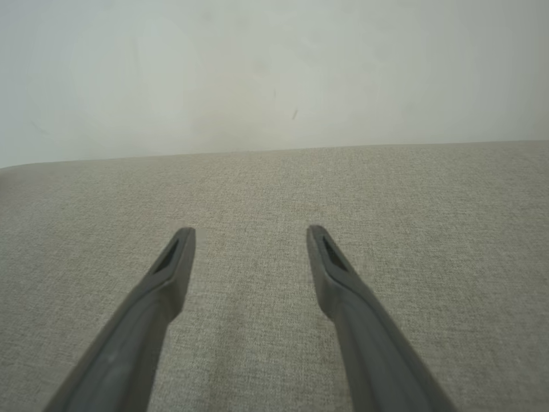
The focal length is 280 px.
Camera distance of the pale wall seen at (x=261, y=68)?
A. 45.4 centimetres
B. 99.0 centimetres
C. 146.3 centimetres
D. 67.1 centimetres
A. 45.4 centimetres
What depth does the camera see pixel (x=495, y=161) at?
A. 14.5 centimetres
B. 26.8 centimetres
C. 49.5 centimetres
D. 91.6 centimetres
B. 26.8 centimetres
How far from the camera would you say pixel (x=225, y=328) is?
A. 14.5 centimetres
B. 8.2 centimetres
A. 14.5 centimetres
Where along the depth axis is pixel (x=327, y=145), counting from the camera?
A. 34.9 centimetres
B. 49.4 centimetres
B. 49.4 centimetres
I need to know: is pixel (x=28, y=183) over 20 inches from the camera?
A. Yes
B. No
B. No
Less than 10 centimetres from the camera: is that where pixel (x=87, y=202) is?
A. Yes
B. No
B. No
